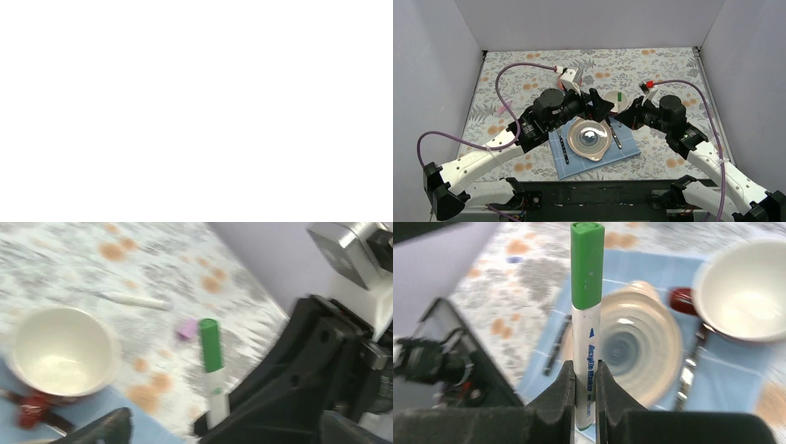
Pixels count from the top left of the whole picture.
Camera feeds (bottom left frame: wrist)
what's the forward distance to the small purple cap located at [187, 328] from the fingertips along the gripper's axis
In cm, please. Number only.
34.1
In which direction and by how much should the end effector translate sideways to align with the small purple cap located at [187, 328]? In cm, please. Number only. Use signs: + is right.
-6.9
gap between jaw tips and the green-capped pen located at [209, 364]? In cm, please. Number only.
7.0
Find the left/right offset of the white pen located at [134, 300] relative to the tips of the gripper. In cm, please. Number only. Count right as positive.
-14.9
